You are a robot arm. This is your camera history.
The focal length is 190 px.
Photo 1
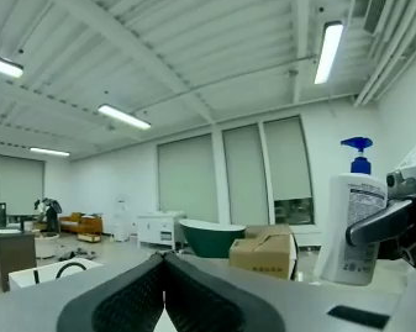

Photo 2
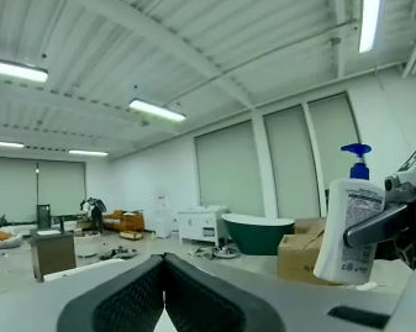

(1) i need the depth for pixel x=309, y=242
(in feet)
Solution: 6.6 feet.
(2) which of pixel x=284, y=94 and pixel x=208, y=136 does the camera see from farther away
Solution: Pixel x=208, y=136.
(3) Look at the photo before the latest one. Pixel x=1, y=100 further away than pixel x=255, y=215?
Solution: No.
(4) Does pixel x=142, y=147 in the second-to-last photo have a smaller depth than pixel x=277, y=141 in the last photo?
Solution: No.
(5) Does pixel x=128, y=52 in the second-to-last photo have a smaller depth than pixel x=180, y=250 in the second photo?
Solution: Yes.
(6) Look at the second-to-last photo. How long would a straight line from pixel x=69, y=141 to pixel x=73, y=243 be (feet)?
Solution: 9.5 feet.
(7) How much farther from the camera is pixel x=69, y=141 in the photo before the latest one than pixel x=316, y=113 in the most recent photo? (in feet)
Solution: 3.4 feet.
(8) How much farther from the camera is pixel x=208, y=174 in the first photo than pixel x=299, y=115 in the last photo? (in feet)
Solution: 2.3 feet.
